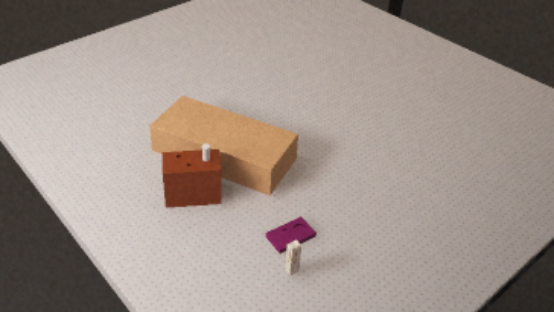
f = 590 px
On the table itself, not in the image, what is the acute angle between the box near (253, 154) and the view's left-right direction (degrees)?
26 deg.
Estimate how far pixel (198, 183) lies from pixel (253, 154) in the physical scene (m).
0.103 m.
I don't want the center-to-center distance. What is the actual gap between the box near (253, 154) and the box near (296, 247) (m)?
0.142 m.
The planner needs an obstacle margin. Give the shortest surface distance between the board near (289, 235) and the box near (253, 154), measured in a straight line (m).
0.067 m.
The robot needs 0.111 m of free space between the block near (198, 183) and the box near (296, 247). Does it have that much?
Yep.
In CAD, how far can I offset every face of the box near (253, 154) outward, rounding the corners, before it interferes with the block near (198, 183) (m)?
0.012 m.
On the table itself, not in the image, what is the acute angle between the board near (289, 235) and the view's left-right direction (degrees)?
34 deg.
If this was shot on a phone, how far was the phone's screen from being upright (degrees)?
41 deg.
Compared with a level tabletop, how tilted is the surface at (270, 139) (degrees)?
0 deg.
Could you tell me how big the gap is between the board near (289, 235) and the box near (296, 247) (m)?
0.028 m.
